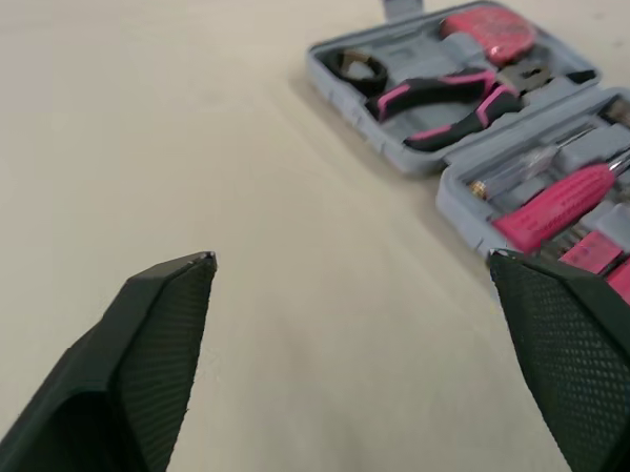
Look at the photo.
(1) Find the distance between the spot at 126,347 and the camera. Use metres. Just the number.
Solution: 0.062
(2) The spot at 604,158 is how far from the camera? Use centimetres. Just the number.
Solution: 24.8
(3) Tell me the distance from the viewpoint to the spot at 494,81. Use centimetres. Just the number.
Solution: 27.5
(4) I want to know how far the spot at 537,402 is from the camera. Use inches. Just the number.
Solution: 3.2
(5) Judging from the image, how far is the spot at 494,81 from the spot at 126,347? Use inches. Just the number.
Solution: 11.3
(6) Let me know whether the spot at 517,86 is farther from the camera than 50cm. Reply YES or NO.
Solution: NO.
